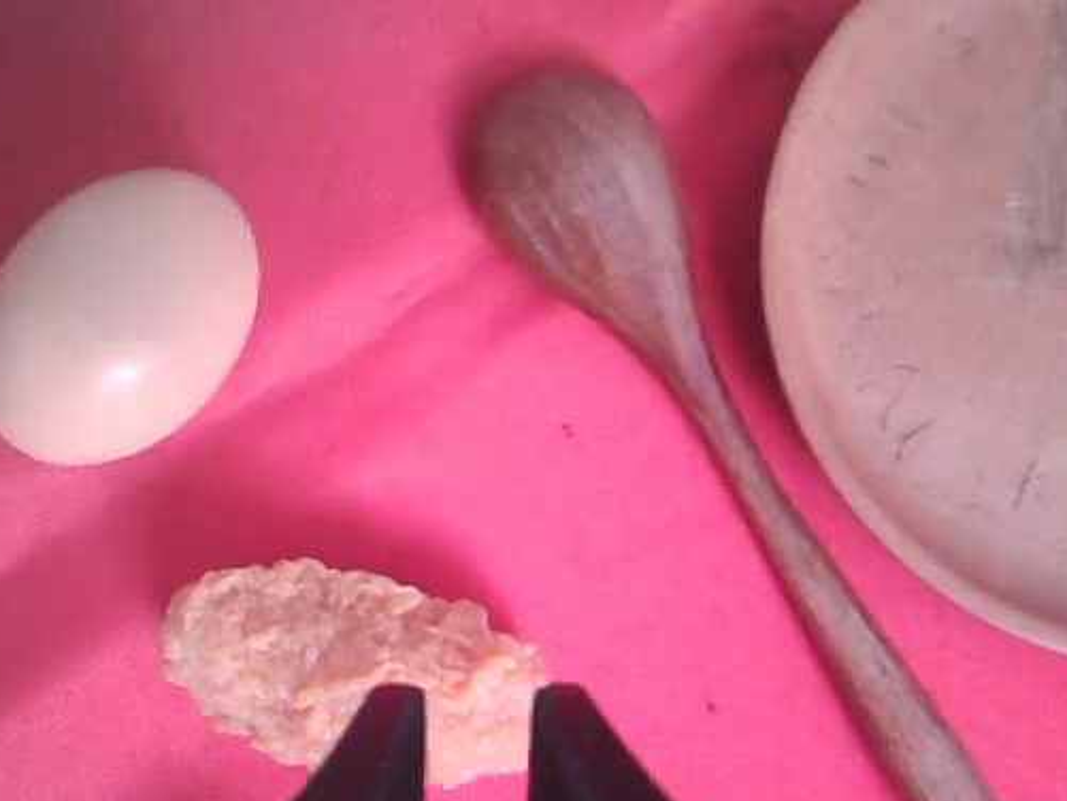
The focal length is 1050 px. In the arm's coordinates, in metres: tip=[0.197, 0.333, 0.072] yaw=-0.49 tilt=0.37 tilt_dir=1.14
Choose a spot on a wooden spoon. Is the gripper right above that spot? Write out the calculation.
Wooden spoon: at (712, 407)
Where the gripper would land: (470, 653)
Gap right in the image ≈ 0.046 m
Gap up in the image ≈ 0.046 m
Image right, in the arm's axes = (cos(yaw), sin(yaw)) = (cos(-0.49), sin(-0.49)) = (0.882, -0.471)
Image up, in the arm's axes = (-sin(yaw), cos(yaw)) = (0.471, 0.882)
Move = gap right · image right + gap up · image up = 0.046 · (0.882, -0.471) + 0.046 · (0.471, 0.882) = (0.062, 0.019) m
New position = tip + move = (0.197, 0.333) + (0.062, 0.019) = (0.259, 0.352) m
Length of the move = √(0.062² + 0.019²) = 0.065 m
Lined up (within 0.02 m)? 0.065 ≥ 0.02, so no
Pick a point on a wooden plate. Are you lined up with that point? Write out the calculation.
Wooden plate: at (989, 320)
Where the gripper would land: (470, 653)
Gap right in the image ≈ 0.100 m
Gap up in the image ≈ 0.063 m
Image right, in the arm's axes = (cos(yaw), sin(yaw)) = (cos(-0.49), sin(-0.49)) = (0.882, -0.471)
Image up, in the arm's axes = (-sin(yaw), cos(yaw)) = (0.471, 0.882)
Move = gap right · image right + gap up · image up = 0.100 · (0.882, -0.471) + 0.063 · (0.471, 0.882) = (0.118, 0.008) m
New position = tip + move = (0.197, 0.333) + (0.118, 0.008) = (0.315, 0.341) m
Length of the move = √(0.118² + 0.008²) = 0.118 m
Lined up (within 0.02 m)? 0.118 ≥ 0.02, so no
